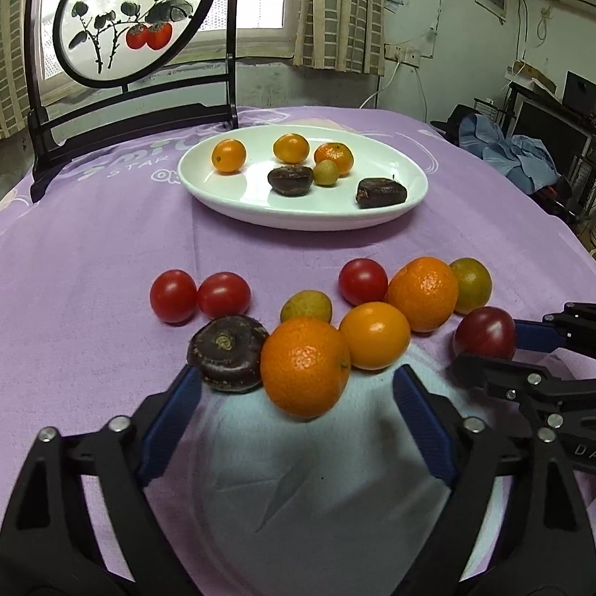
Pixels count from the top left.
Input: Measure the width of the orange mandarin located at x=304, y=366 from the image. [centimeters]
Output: Roughly 3.8 cm
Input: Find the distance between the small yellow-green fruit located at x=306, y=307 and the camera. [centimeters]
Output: Roughly 14.3 cm
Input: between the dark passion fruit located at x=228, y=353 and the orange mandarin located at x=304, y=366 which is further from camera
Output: The dark passion fruit
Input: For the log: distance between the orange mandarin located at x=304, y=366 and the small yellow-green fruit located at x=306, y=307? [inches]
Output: Roughly 1.7 in
